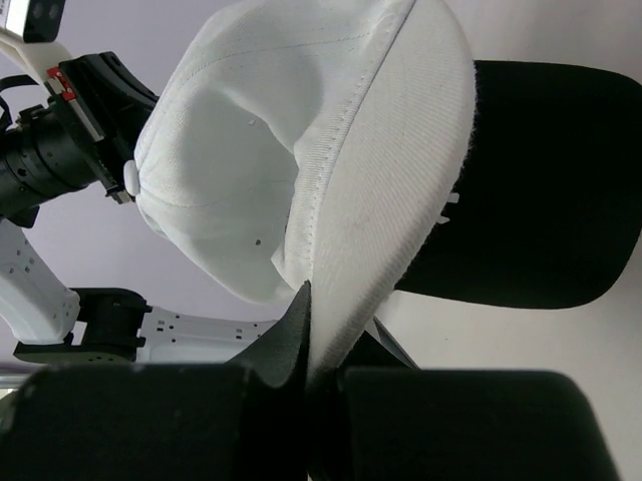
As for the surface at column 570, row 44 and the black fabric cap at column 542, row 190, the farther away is the surface at column 570, row 44.
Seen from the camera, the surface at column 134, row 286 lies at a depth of 84.2 cm.
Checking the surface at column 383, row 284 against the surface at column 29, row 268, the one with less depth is the surface at column 383, row 284.
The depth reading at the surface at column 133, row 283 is 83.9 cm.
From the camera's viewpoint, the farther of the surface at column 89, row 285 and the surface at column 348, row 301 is the surface at column 89, row 285.
